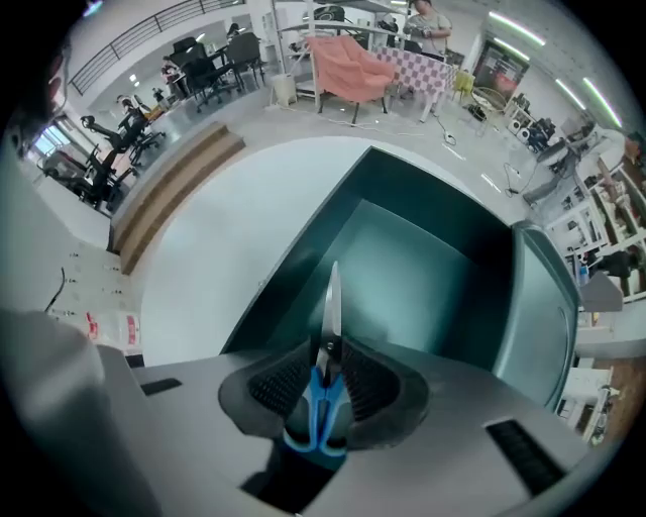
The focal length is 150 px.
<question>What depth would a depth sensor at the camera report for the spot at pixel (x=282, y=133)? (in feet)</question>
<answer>Roughly 6.4 feet from the viewpoint.</answer>
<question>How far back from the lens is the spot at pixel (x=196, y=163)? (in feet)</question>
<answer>About 5.6 feet from the camera.</answer>
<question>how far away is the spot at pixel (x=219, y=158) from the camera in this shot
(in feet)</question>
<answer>It's 5.7 feet away.</answer>
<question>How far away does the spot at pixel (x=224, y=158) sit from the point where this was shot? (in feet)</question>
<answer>Somewhere near 5.9 feet.</answer>
